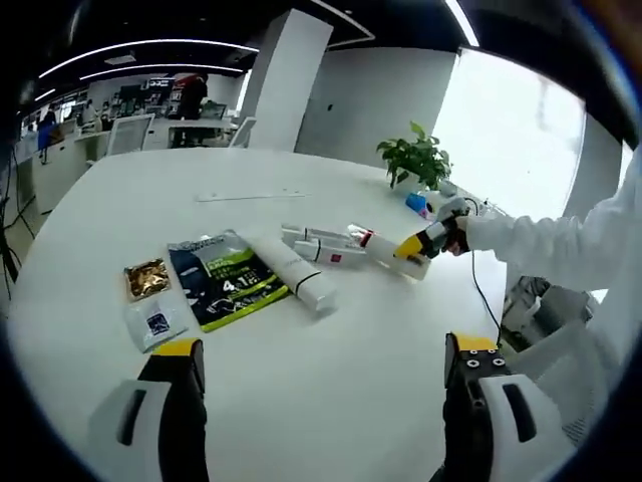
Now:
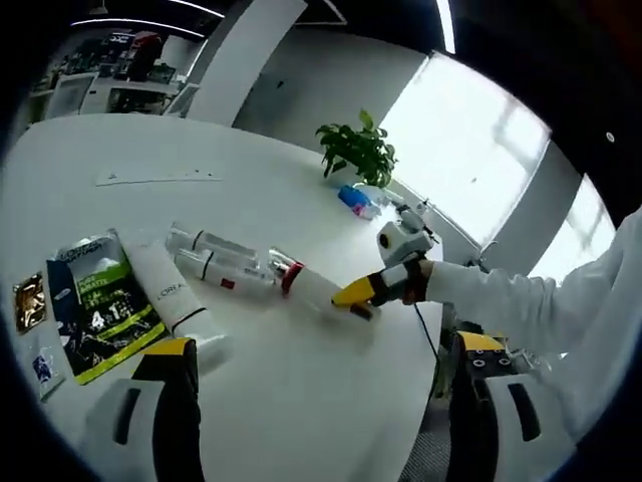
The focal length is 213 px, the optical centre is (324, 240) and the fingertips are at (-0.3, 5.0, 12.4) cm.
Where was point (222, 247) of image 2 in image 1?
[324, 236]
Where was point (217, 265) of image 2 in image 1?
[325, 246]
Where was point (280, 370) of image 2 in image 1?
[376, 315]
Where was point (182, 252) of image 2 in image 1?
[297, 243]
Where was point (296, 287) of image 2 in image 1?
[370, 250]
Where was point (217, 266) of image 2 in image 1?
[325, 247]
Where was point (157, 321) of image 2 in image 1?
[282, 285]
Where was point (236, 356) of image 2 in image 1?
[343, 305]
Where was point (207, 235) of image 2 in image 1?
[311, 230]
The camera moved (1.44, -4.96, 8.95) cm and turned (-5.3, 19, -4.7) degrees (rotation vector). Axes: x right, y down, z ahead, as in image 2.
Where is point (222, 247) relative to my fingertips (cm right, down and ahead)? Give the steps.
Same point in image 1: (324, 236)
Lens distortion: small
With the camera's turn undone = (324, 236) rotated by (5.3, -19, 4.7) degrees = (252, 212)
Shift in y = 212 - 247 = -35 px
Pixels from centre = 212 - 240 = -28 px
Depth = (focal length · move down - pixels from centre · move ahead) / shift = (213 · (-4.96) - (-28) · 8.95) / (-35) = (-1056.48 - (-250.6)) / (-35) = -805.88 / (-35) = 23.0 cm
Right of the camera ≈ -12.0 cm
Down from the camera ≈ 0.8 cm
From the fingertips = (right, down, depth) - fingertips = (-12.0, 0.8, 23.0) - (-0.3, 5.0, 12.4) = (-11.7, -4.2, 10.6) cm
If I closed now, would that point be between the fingertips? no
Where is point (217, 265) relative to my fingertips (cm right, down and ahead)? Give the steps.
Same point in image 1: (325, 246)
Lens distortion: too large to triangulate
Depth by eye ≈ 21.3 cm
Right of the camera ≈ -11.9 cm
Down from the camera ≈ 2.7 cm
From the fingertips = (right, down, depth) - fingertips = (-11.9, 2.7, 21.3) - (-0.3, 5.0, 12.4) = (-11.6, -2.3, 8.9) cm
If I closed now, would that point be between the fingertips? no
